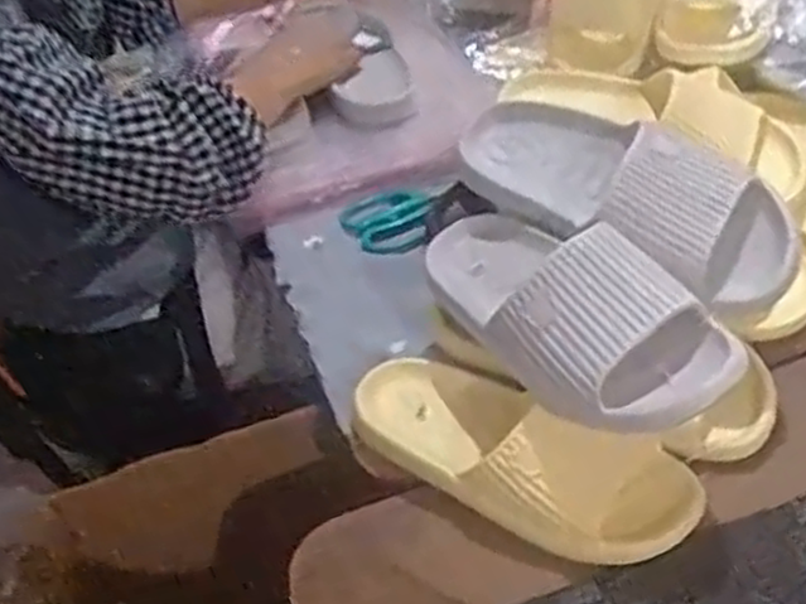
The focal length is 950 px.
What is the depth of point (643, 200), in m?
0.637
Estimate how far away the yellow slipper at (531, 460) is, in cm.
64.2
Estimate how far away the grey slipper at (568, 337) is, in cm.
61.6
